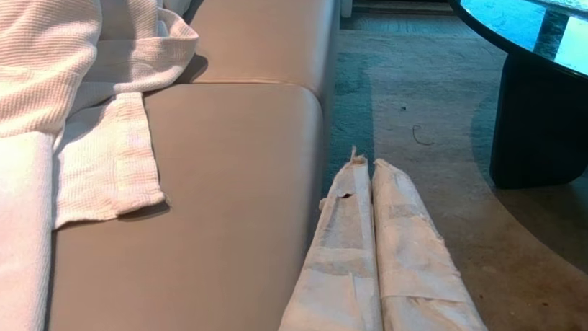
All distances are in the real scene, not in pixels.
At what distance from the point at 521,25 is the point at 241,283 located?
2.208ft

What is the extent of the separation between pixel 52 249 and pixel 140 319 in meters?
0.110

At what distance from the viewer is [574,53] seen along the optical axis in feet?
2.283

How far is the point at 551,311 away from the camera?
0.817 meters

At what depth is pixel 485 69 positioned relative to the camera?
1567 millimetres

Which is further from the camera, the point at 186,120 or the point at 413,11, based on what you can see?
the point at 413,11

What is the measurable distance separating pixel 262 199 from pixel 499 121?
2.354 ft

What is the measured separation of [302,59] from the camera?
73.0cm

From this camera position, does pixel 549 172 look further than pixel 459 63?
No

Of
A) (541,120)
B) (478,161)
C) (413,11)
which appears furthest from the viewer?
(413,11)

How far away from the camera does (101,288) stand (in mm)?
367

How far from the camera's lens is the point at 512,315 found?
2.678 ft

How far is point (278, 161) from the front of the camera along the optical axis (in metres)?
0.520

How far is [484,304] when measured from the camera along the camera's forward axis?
839mm

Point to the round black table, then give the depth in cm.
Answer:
[555,41], 73.0 cm

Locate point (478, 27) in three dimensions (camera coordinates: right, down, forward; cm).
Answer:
(31.5, -23.3, 79.2)

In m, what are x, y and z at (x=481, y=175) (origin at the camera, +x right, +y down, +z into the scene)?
(0.465, 0.026, 1.132)

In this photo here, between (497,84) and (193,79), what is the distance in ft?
3.690

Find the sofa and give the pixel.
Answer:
(188,235)

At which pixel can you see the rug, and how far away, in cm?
(583, 308), 81.9 cm
